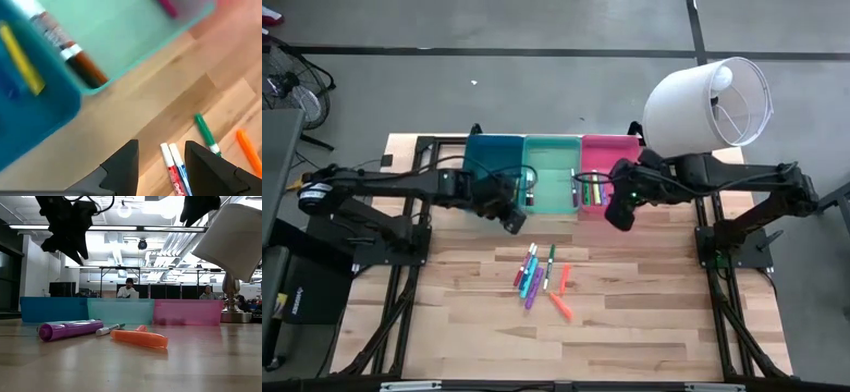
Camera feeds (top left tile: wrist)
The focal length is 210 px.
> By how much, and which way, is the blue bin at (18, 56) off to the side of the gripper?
14.6 cm to the left.
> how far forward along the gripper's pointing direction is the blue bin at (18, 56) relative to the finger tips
12.5 cm.
